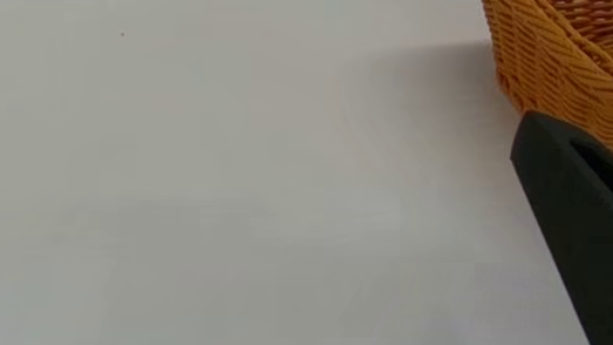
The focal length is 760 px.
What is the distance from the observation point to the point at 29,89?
1.524 feet

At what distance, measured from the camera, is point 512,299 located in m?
0.37

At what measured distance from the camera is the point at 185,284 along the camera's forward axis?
35.8 cm

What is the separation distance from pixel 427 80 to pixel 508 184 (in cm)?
10.0

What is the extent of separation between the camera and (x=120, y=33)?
519 millimetres

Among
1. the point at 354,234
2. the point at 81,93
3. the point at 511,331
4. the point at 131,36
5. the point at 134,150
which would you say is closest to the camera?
the point at 511,331

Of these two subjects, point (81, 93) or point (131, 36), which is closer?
point (81, 93)

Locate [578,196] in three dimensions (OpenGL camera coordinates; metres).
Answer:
(0.036, -0.003, -0.110)

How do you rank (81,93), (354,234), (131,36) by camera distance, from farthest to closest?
(131,36), (81,93), (354,234)

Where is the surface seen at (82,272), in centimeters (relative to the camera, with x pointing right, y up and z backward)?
(-11.0, -4.9, -35.7)

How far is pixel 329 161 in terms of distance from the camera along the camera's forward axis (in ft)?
1.43

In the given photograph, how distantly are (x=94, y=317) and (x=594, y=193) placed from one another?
0.28 meters

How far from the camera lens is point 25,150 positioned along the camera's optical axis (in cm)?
41.9

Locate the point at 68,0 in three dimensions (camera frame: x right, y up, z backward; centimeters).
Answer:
(-18.0, 13.0, -54.9)

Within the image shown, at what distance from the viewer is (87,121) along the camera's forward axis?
0.44 meters

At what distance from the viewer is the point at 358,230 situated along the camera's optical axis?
0.40 metres

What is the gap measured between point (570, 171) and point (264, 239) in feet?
0.92

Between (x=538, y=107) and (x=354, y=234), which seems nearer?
(x=354, y=234)

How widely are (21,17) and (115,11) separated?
0.07m

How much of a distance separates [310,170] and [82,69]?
0.17 m

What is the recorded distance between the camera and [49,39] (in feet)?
1.67

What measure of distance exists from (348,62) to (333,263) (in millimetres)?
179

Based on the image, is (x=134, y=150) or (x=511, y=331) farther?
(x=134, y=150)
